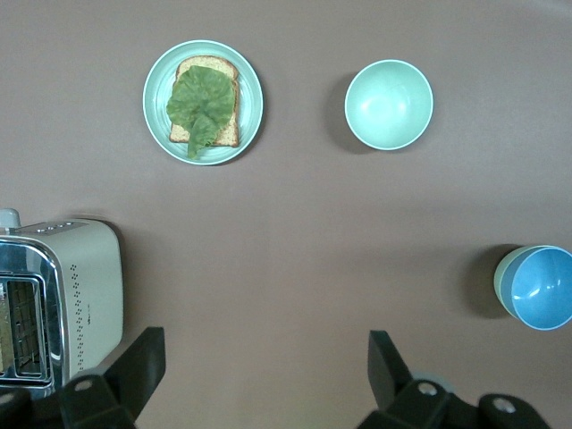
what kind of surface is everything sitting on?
It's all on a plain, smooth grey-beige surface.
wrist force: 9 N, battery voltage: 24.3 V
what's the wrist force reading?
The wrist force reads 9 N.
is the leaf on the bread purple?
No, it's green.
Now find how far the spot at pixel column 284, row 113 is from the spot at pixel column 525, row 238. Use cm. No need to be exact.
48
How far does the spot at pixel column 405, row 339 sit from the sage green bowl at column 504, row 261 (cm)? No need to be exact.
22
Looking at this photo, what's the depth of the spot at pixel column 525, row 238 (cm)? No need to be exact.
61
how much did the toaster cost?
I can't tell the toaster's price from a photo.
